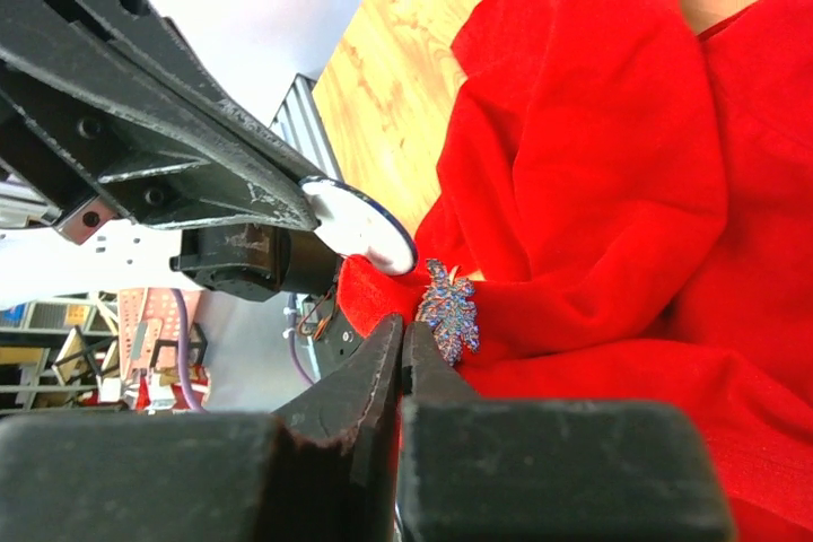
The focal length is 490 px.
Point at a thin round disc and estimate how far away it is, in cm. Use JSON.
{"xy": [360, 230], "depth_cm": 14.3}
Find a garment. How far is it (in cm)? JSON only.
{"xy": [670, 208], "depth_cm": 23.4}
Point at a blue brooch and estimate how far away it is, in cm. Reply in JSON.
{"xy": [447, 309], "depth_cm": 15.3}
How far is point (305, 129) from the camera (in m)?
0.615
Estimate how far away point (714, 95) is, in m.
0.228
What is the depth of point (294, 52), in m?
0.631
